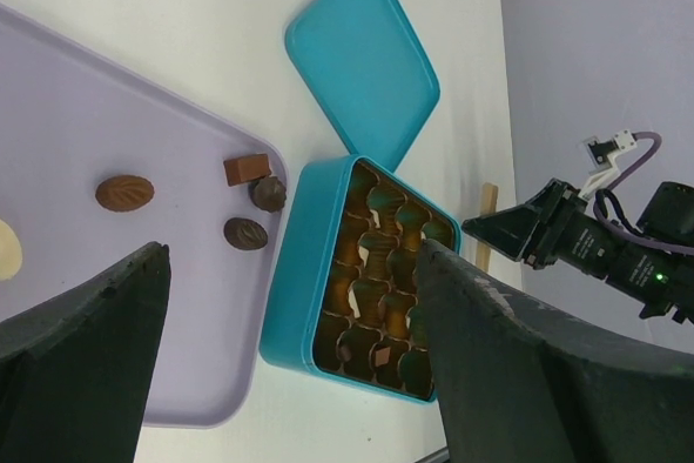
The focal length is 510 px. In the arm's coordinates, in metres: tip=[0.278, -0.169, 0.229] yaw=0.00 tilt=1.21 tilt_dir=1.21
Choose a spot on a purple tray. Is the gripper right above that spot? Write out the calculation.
Purple tray: at (5, 116)
Going straight down, the gripper lands at: (52, 266)
Offset right in the picture ≈ -0.033 m
Offset up in the picture ≈ 0.087 m
Picture right, in the arm's axes = (cos(yaw), sin(yaw)) = (cos(0.00), sin(0.00)) = (1.000, 0.000)
Picture up, in the arm's axes = (-sin(yaw), cos(yaw)) = (0.000, 1.000)
Move = offset right × picture right + offset up × picture up = -0.033 × (1.000, 0.000) + 0.087 × (0.000, 1.000) = (-0.033, 0.087) m
Goal = tip + move = (0.278, -0.169) + (-0.033, 0.087) = (0.245, -0.082) m
Length of the move = √((-0.033)² + 0.087²) = 0.093 m
Lined up (within 0.02 m)? 0.093 ≥ 0.02, so no
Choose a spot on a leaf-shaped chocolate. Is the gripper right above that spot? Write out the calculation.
Leaf-shaped chocolate: at (126, 190)
Going straight down, the gripper lands at: (52, 266)
Offset right in the picture ≈ 0.038 m
Offset up in the picture ≈ 0.049 m
Picture right, in the arm's axes = (cos(yaw), sin(yaw)) = (cos(0.00), sin(0.00)) = (1.000, 0.000)
Picture up, in the arm's axes = (-sin(yaw), cos(yaw)) = (0.000, 1.000)
Move = offset right × picture right + offset up × picture up = 0.038 × (1.000, 0.000) + 0.049 × (0.000, 1.000) = (0.038, 0.049) m
Goal = tip + move = (0.278, -0.169) + (0.038, 0.049) = (0.316, -0.120) m
Length of the move = √(0.038² + 0.049²) = 0.062 m
Lined up (within 0.02 m)? 0.062 ≥ 0.02, so no
